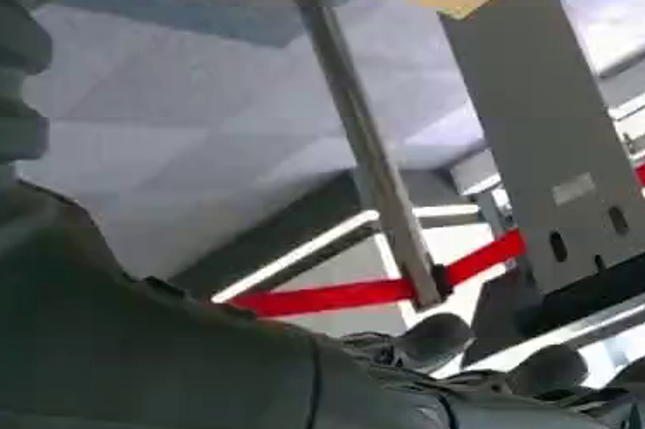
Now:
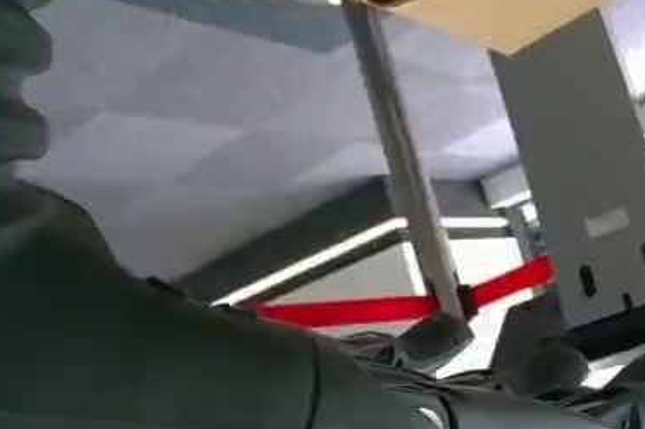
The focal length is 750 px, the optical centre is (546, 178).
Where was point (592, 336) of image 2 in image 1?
[567, 301]
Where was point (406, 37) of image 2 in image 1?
[361, 25]
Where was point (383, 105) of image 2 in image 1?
[344, 94]
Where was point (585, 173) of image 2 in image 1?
[549, 142]
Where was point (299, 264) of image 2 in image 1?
[271, 265]
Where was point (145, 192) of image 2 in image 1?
[108, 202]
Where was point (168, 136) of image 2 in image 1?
[126, 144]
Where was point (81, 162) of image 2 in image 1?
[39, 176]
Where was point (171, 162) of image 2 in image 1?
[132, 170]
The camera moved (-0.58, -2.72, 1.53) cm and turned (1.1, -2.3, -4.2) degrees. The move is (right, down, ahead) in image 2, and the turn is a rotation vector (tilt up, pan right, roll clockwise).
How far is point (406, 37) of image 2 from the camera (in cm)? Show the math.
In image 1: (361, 25)
Lens distortion: small
With the camera's turn undone = (361, 25) rotated by (-1.1, 2.3, 4.2) degrees = (404, 29)
Parallax in y = 29 - 37 = -8 px, too small to triangulate
Estimated depth: about 243.3 cm
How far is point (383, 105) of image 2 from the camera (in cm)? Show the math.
In image 1: (344, 94)
Lens distortion: small
With the camera's turn undone = (344, 94) rotated by (-1.1, 2.3, 4.2) degrees = (382, 96)
Parallax in y = 96 - 105 = -9 px, too small to triangulate
Estimated depth: about 177.9 cm
